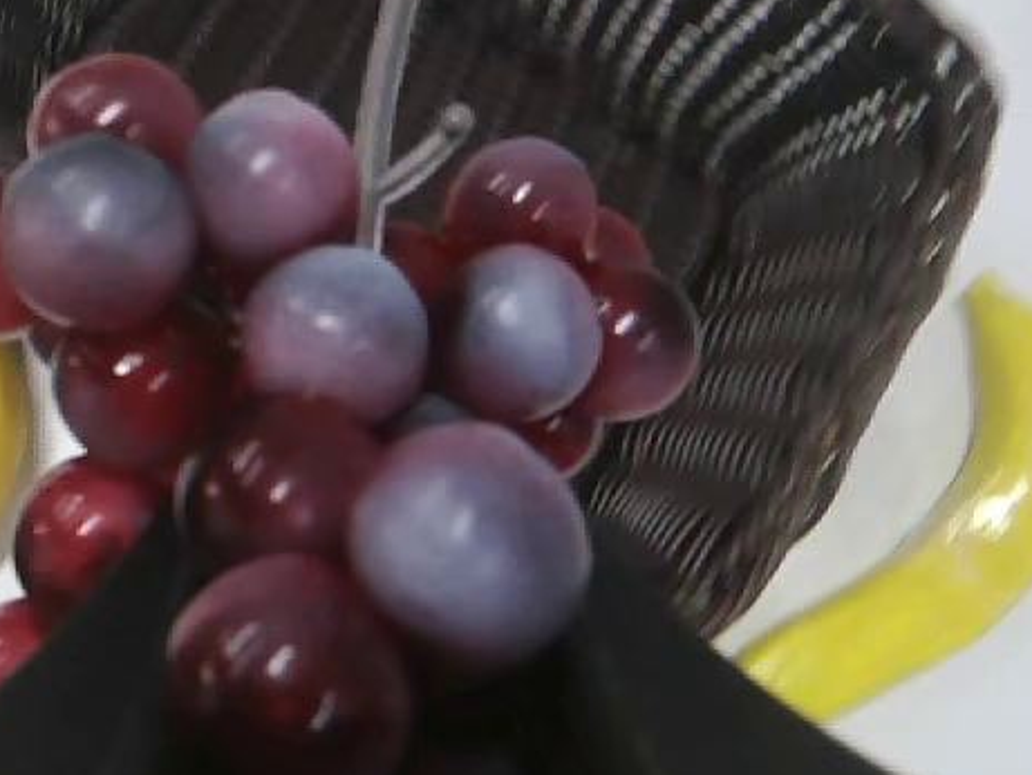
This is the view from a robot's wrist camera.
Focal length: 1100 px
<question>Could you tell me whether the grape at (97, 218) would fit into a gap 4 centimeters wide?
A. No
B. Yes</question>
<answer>B</answer>
